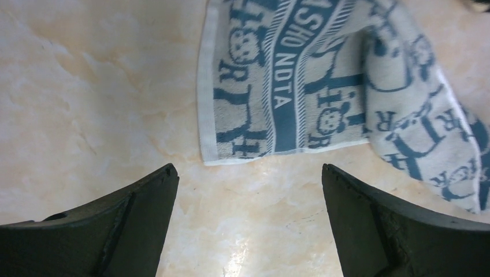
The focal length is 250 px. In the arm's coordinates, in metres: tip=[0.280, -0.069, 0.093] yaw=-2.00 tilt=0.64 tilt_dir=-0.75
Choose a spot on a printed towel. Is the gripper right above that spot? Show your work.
Printed towel: at (322, 81)
Going straight down, the gripper lands at: (228, 137)
Gap right in the image ≈ 0.086 m
Gap up in the image ≈ 0.049 m
Image right, in the arm's axes = (cos(yaw), sin(yaw)) = (cos(-2.00), sin(-2.00)) = (-0.416, -0.909)
Image up, in the arm's axes = (-sin(yaw), cos(yaw)) = (0.909, -0.416)
Move = gap right × image right + gap up × image up = 0.086 × (-0.416, -0.909) + 0.049 × (0.909, -0.416) = (0.009, -0.099) m
Target = tip + move = (0.280, -0.069) + (0.009, -0.099) = (0.289, -0.168) m
Length of the move = √(0.009² + (-0.099)²) = 0.099 m
Lined up (within 0.02 m)? 0.099 ≥ 0.02, so no
